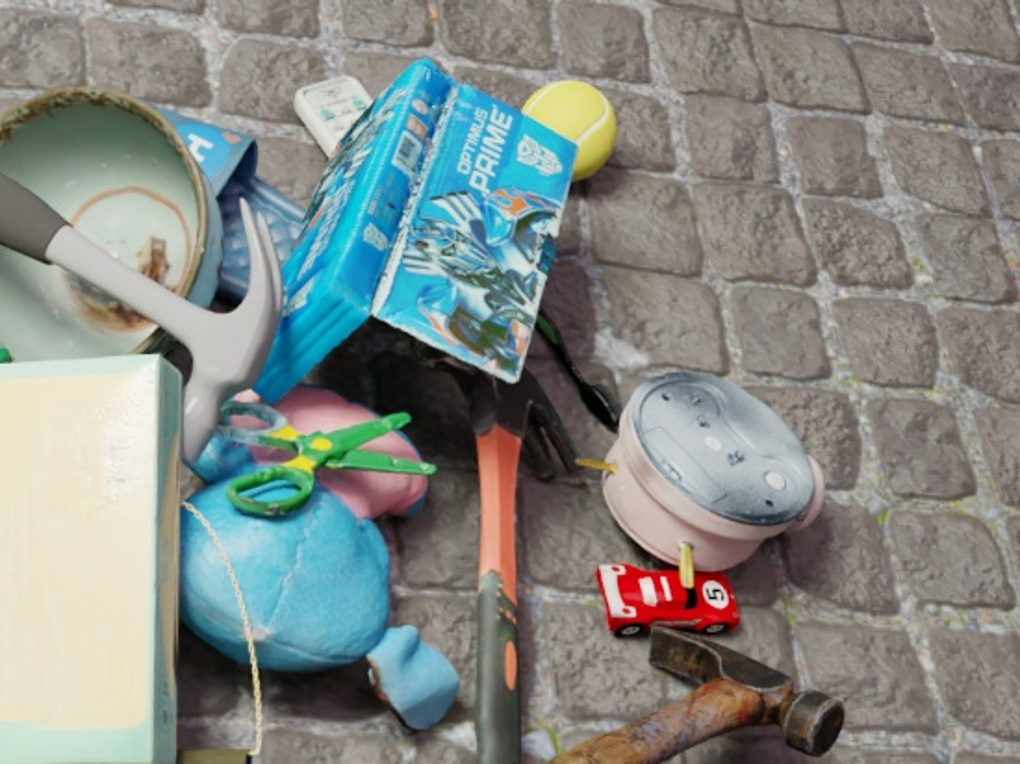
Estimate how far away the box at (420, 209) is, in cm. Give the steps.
Endpoints: (255, 387), (576, 142)
True size: about 22.8 cm
Size in pixels = sqrt((576 - 255)^2 + (387 - 142)^2) = 404 px
Focal length: about 1700 px
Distance from the camera = focal length * true size / size in pixels = 1700 * 22.8 / 404 = 95.9 cm
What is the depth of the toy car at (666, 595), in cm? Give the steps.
Endpoints: (601, 600), (735, 596)
True size: about 7.7 cm
Size in pixels = sqrt((735 - 601)^2 + (600 - 596)^2) = 134 px
Distance from the camera = focal length * true size / size in pixels = 1700 * 7.7 / 134 = 97.7 cm
